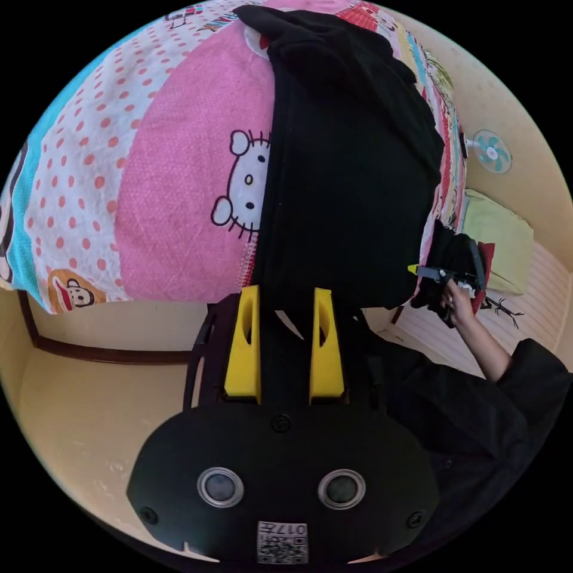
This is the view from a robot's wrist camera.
camera depth of the surface at (303, 168) (inches): 5.0
the surface at (228, 163) or the surface at (210, 285) in front: surface at (228, 163)
the surface at (181, 241) depth (from camera) (inches): 4.6
the surface at (261, 182) depth from viewpoint (inches): 4.9
